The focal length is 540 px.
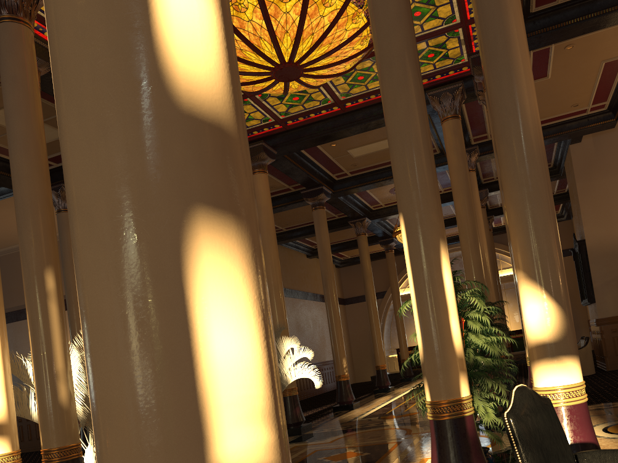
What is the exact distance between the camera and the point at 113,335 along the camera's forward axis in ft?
2.93

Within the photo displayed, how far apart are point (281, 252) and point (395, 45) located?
16855 millimetres

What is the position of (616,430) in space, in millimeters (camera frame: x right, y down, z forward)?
(3693, 2326, 5838)

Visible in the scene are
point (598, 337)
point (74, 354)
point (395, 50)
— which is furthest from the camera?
point (598, 337)

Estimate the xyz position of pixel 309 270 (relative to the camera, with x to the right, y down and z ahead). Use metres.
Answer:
(0.01, 1.70, 23.45)

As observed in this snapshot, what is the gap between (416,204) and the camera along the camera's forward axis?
4242 millimetres

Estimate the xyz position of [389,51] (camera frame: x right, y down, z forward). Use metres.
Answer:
(0.63, -1.41, 4.56)

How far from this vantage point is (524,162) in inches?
157

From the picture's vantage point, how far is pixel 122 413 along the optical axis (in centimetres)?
86

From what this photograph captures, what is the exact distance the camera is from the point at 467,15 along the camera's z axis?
8645 mm

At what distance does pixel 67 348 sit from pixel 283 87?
520 cm

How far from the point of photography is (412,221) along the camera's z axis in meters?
4.24

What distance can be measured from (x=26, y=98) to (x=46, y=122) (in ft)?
14.5

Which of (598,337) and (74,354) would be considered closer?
(74,354)

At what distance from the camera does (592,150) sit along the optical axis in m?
13.8

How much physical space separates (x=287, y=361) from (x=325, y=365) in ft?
43.3

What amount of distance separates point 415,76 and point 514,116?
88 cm

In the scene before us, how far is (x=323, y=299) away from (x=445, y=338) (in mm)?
20448

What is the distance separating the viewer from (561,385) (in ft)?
11.8

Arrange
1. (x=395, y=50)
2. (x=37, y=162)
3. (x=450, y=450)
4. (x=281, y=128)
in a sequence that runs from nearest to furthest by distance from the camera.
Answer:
(x=450, y=450)
(x=395, y=50)
(x=37, y=162)
(x=281, y=128)

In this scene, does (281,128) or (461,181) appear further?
(281,128)

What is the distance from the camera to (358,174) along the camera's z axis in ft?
48.8

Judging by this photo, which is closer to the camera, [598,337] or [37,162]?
[37,162]
